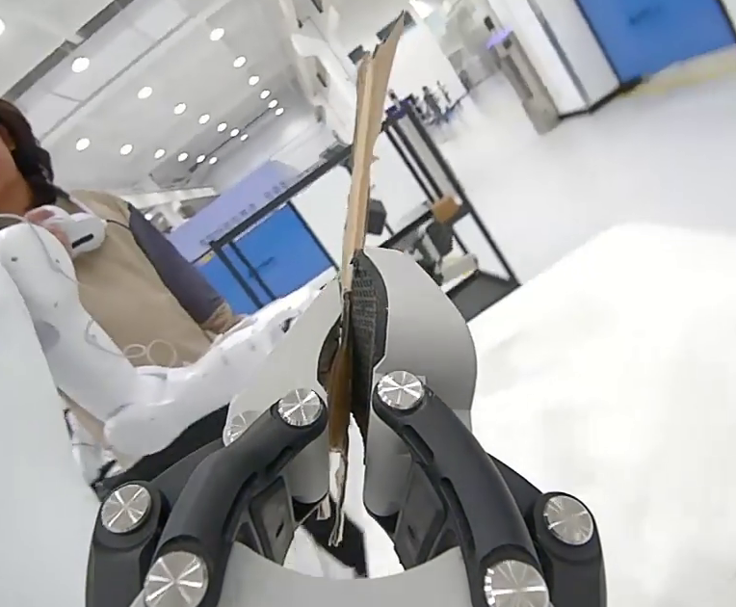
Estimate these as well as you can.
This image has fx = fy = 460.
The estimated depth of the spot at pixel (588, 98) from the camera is 163.0 inches.
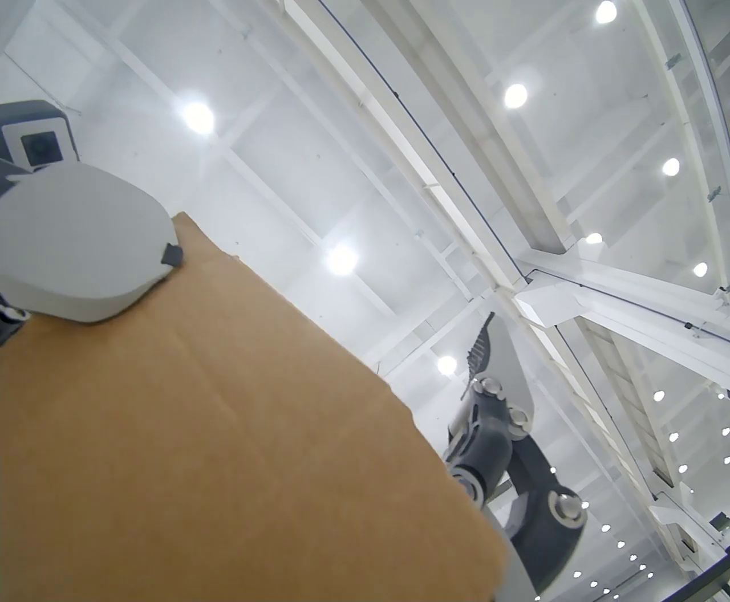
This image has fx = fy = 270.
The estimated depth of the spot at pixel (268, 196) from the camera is 239.9 inches.
